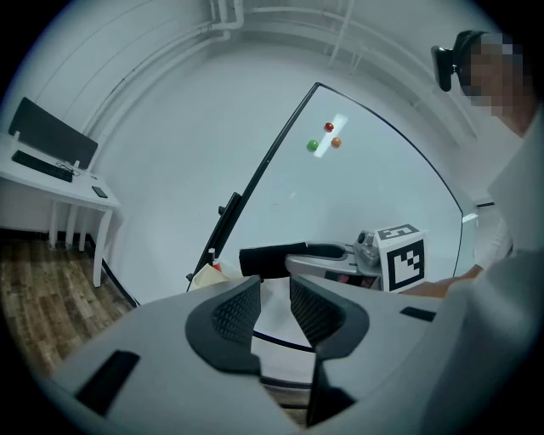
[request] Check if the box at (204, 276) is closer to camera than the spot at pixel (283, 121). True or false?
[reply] true
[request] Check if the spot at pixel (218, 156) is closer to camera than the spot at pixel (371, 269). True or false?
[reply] false
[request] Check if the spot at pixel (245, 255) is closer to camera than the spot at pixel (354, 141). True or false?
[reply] true
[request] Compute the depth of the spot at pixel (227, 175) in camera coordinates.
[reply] Around 325 mm.
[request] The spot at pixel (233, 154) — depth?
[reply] 332 mm, roughly.
